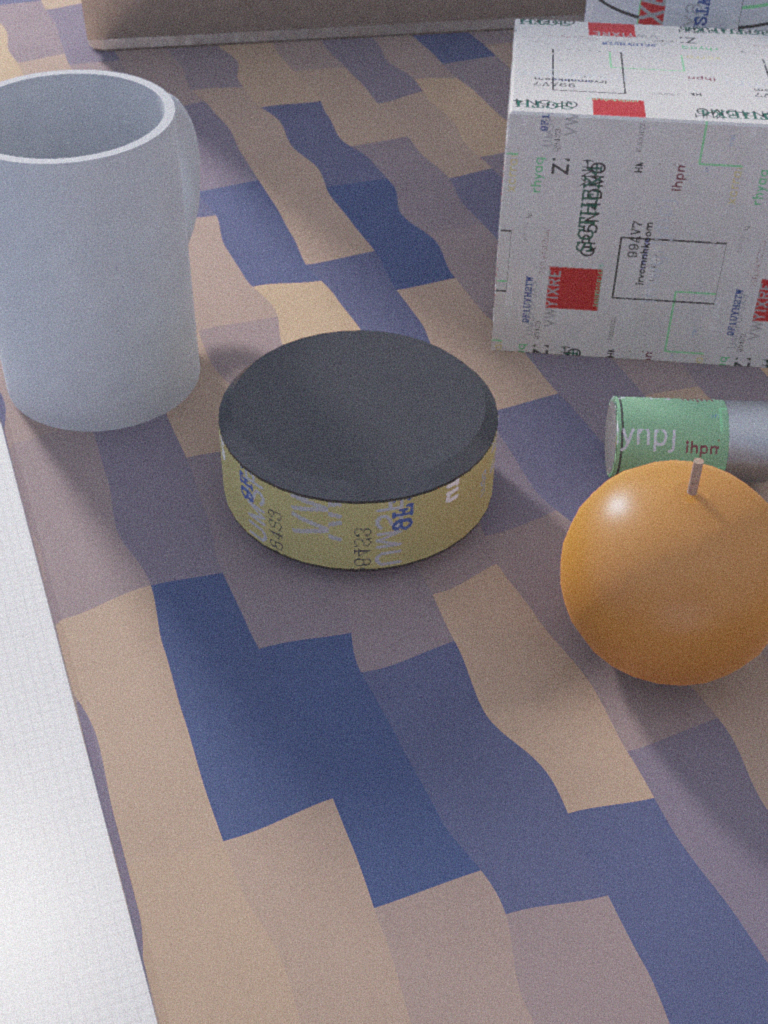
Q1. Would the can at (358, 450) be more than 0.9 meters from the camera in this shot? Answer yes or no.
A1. no

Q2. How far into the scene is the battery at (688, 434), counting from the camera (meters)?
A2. 0.403 meters

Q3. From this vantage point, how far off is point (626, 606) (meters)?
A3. 0.324 meters

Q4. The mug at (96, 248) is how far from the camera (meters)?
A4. 0.393 meters

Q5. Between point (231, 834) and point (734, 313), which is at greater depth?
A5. point (734, 313)

